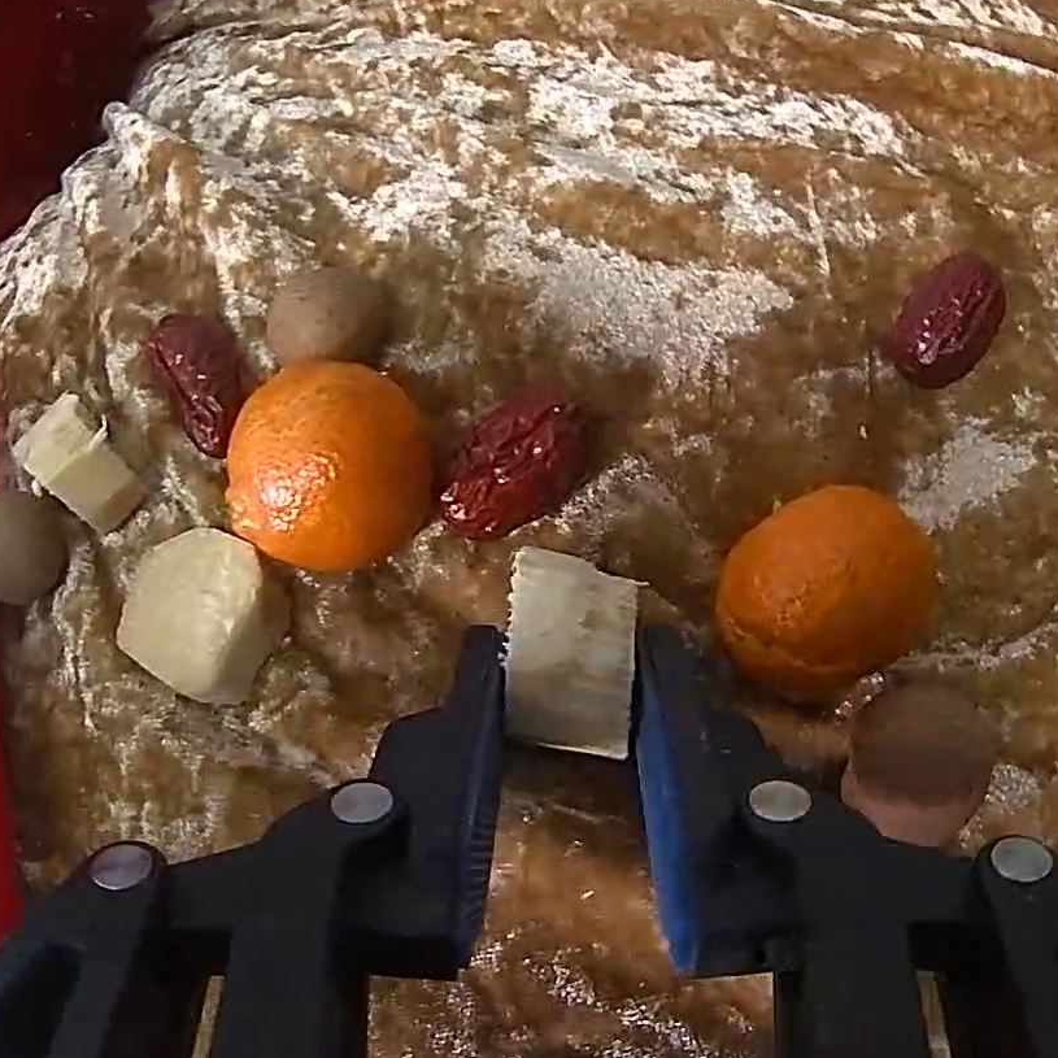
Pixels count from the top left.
Q1. Before the grasp: does the orange at (x=329, y=465) fit within a 6 cm grip aperture? Format: JSON
A1. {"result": true}

